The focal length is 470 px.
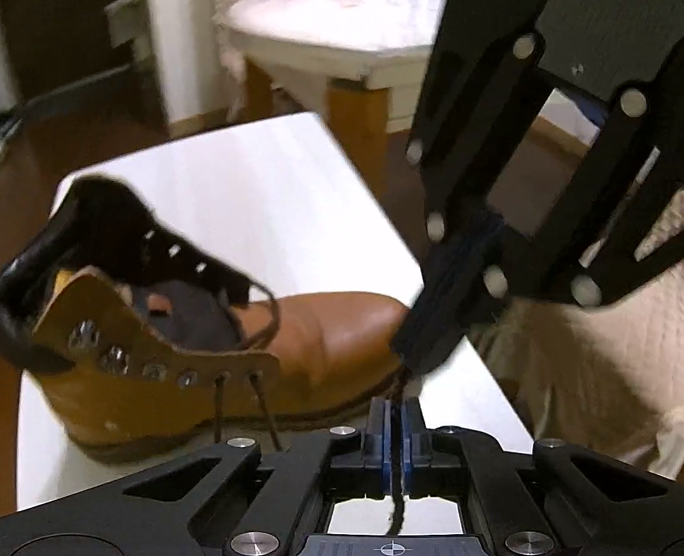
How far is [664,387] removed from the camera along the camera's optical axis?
532 mm

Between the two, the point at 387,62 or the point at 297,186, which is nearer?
the point at 297,186

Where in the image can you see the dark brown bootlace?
(395, 512)

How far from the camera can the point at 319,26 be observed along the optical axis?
2.536ft

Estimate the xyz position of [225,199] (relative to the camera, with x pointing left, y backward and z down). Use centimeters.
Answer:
(12.3, -48.0, -8.2)

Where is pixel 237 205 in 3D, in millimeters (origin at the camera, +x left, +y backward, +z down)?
(108, -473, -74)

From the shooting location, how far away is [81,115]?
8.228 feet

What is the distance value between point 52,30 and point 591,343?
11.870ft

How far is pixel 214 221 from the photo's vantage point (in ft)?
1.493

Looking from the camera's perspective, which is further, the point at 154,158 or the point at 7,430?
the point at 7,430

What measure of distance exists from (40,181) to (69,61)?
146.9 cm

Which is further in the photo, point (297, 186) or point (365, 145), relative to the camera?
point (365, 145)

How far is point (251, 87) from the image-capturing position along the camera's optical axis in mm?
1324

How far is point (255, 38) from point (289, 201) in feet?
1.778

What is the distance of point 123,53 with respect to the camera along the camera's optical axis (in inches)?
114.16

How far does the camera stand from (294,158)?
53.6cm

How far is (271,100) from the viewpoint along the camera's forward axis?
1358 millimetres

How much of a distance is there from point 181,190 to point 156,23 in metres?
1.738
